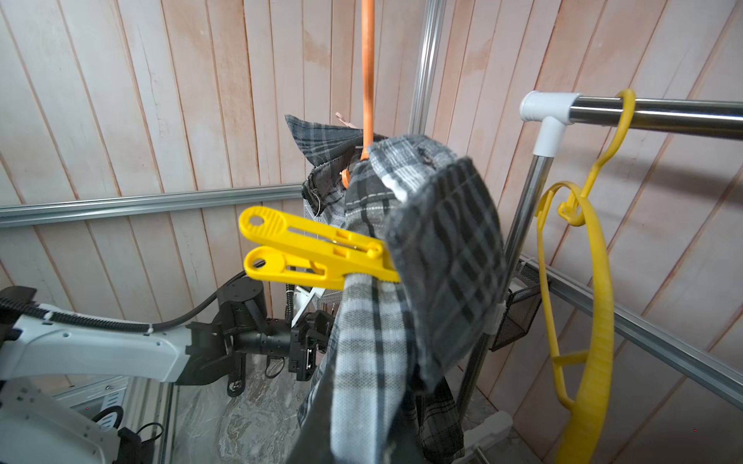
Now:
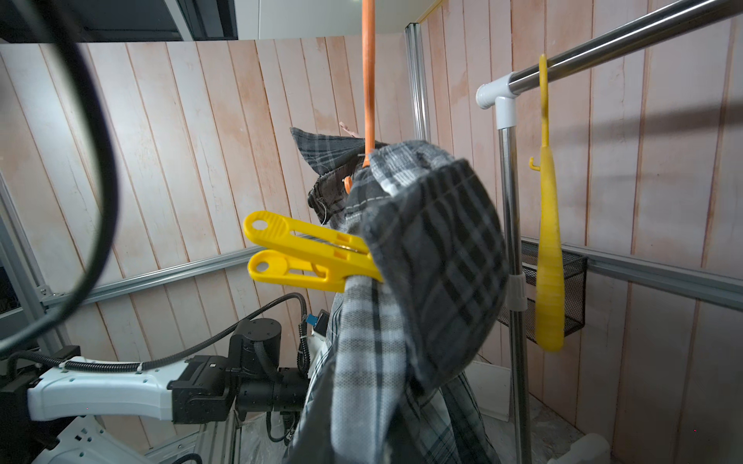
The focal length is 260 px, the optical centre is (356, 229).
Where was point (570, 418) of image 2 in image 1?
[486, 392]
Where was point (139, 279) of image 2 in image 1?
[49, 210]
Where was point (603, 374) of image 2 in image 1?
[525, 368]
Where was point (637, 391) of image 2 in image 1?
[548, 387]
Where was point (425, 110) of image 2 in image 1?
[432, 69]
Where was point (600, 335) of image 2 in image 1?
[534, 339]
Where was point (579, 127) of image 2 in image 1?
[589, 151]
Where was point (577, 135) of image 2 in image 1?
[584, 158]
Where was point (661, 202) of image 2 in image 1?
[634, 249]
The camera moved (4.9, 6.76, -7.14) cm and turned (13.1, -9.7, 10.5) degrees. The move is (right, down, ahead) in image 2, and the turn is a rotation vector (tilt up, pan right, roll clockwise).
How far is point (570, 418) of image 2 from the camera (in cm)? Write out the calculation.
In image 1: (486, 392)
Lens distortion: small, but non-square pixels can throw off triangulation
Estimated depth ≈ 60.7 cm
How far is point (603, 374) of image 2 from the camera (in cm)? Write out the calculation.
In image 1: (525, 368)
Lens distortion: small, but non-square pixels can throw off triangulation
Estimated depth ≈ 53.1 cm
